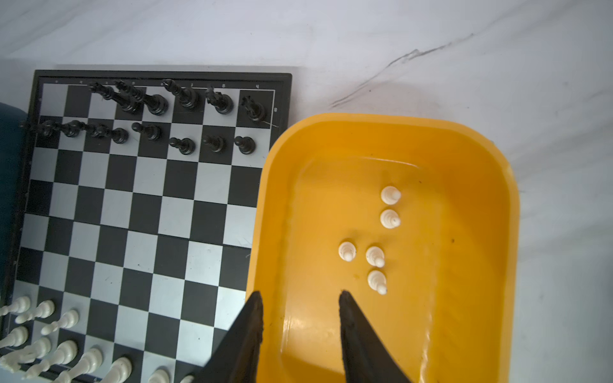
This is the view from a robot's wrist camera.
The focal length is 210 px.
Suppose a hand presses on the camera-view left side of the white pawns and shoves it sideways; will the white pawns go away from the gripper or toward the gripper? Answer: away from the gripper
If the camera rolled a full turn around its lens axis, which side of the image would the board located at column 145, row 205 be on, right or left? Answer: left
